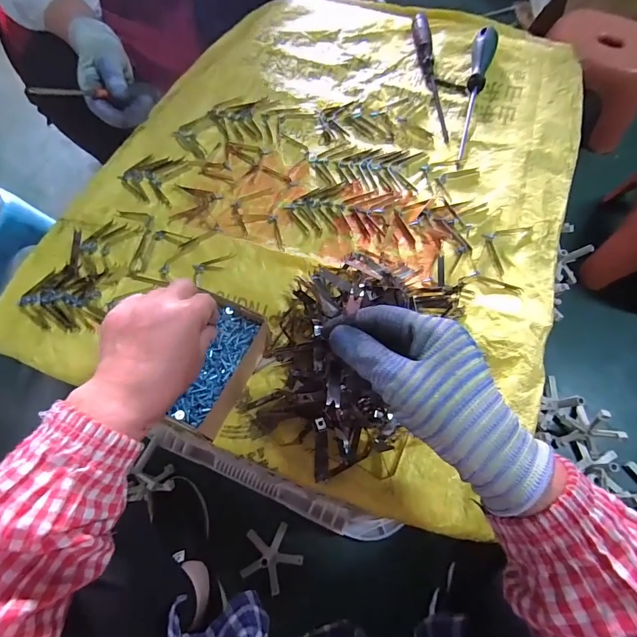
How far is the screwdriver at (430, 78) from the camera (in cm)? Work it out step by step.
Edge pixels: (418, 13), (444, 142)
True span parallel to the image plane ≈ 19.5 cm
Apparent span = sqrt((444 - 418)^2 + (142 - 13)^2) = 132 px
Focal length ≈ 390 px
Distance from the camera = focal length * true span / apparent span = 390 * 19.5 / 132 = 57.6 cm
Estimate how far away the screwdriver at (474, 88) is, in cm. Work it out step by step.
Edge pixels: (497, 33), (456, 167)
True span parallel to the image plane ≈ 19.6 cm
Apparent span = sqrt((497 - 456)^2 + (167 - 33)^2) = 140 px
Distance from the camera = focal length * true span / apparent span = 390 * 19.6 / 140 = 54.6 cm
